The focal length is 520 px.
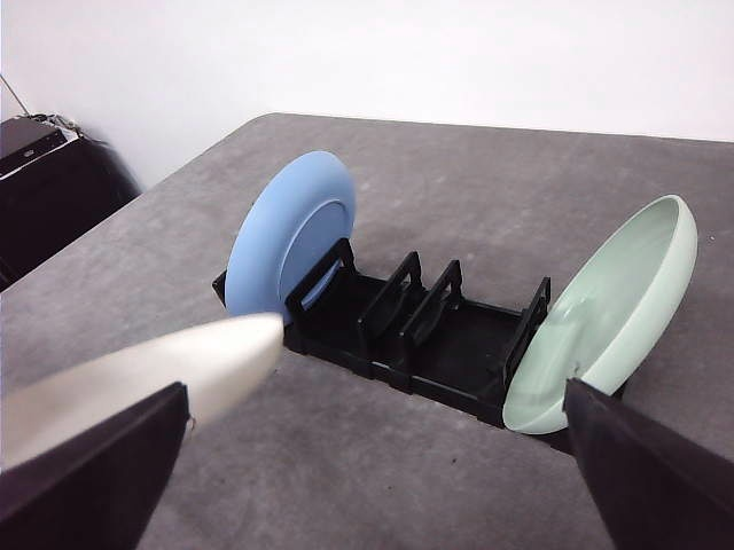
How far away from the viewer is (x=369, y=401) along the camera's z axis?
0.485 m

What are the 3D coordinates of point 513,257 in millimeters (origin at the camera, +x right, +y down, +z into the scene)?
(154, -18, 586)

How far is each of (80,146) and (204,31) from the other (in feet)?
2.552

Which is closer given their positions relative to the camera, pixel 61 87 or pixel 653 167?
pixel 653 167

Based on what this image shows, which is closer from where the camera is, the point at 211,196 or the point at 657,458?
the point at 657,458

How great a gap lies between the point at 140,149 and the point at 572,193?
52.49 inches

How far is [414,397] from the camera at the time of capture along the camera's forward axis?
47.6cm

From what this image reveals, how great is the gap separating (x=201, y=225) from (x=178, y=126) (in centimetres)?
65.3

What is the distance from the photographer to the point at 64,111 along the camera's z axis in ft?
5.473

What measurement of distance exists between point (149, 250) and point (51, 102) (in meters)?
1.248

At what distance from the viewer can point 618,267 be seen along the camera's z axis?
41.6cm

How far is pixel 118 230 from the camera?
34.16 inches

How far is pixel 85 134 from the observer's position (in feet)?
5.538

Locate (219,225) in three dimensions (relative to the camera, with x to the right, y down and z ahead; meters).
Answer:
(-0.244, -0.075, 0.804)

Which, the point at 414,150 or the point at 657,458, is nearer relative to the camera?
the point at 657,458

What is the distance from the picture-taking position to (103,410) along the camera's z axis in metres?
0.335

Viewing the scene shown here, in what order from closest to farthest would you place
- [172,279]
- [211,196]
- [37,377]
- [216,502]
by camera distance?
1. [216,502]
2. [37,377]
3. [172,279]
4. [211,196]

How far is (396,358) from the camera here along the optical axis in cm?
49.4

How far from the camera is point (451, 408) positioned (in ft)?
1.505

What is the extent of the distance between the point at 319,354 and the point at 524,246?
262mm

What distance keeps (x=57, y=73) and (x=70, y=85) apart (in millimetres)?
53

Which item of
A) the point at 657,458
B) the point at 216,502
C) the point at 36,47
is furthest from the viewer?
the point at 36,47

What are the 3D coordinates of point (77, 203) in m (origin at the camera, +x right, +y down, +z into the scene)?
(-0.935, -0.219, 1.627)
